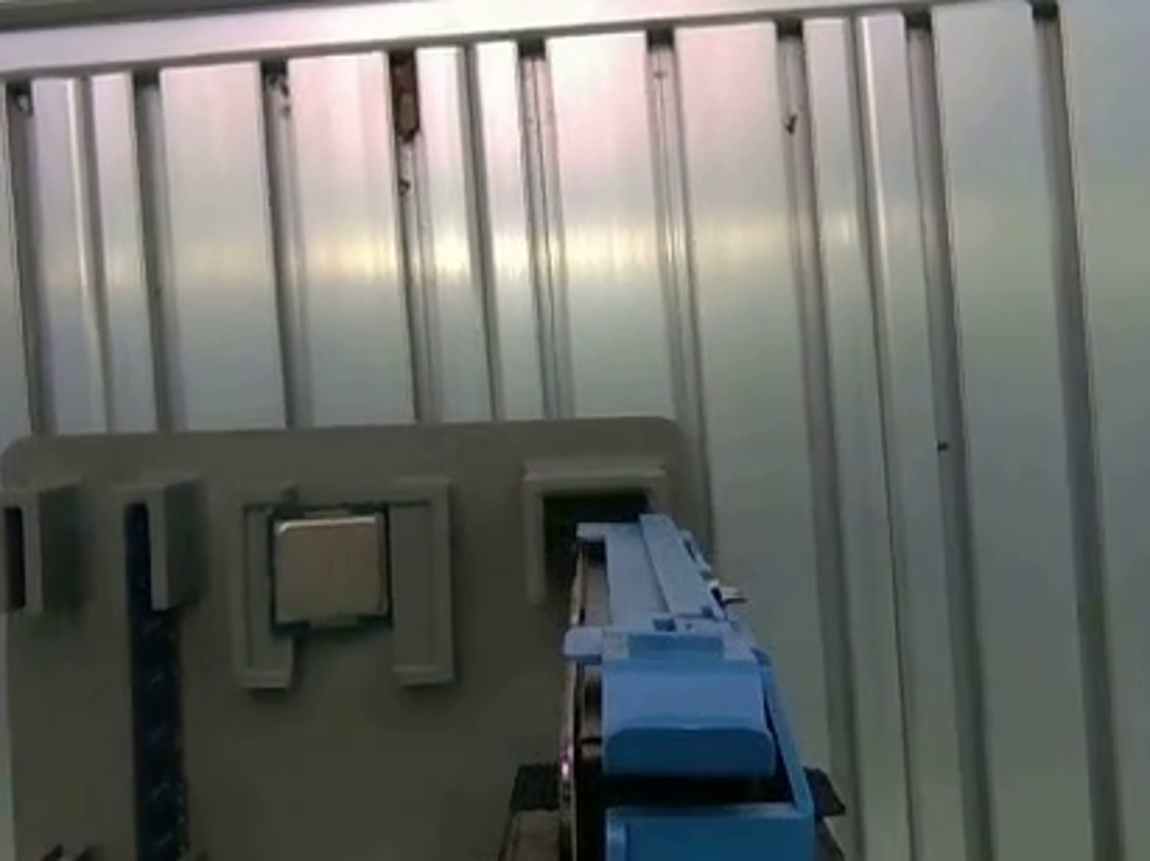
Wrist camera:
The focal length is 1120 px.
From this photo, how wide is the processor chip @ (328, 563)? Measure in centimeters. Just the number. 3.3
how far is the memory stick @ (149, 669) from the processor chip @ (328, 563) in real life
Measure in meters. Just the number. 0.060
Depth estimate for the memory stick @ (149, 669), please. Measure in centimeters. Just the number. 32.1
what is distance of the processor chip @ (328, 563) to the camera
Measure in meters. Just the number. 0.324
